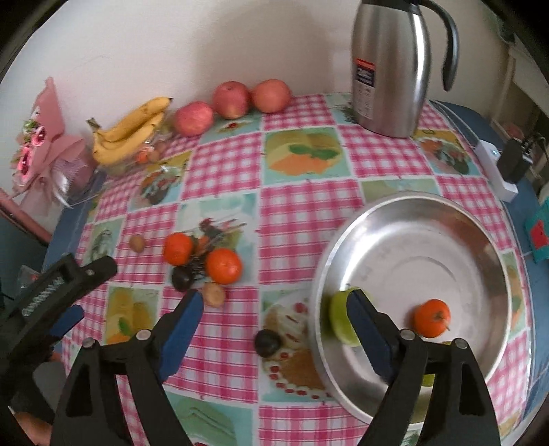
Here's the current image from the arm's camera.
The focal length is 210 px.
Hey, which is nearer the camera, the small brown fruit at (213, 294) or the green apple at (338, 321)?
The green apple.
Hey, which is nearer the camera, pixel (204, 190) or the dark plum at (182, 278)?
The dark plum at (182, 278).
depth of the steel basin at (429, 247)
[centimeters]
18.5 centimeters.
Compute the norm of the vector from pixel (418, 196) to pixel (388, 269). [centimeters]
8.4 centimeters.
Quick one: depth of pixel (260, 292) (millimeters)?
205 millimeters.
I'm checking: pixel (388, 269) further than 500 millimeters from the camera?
No.
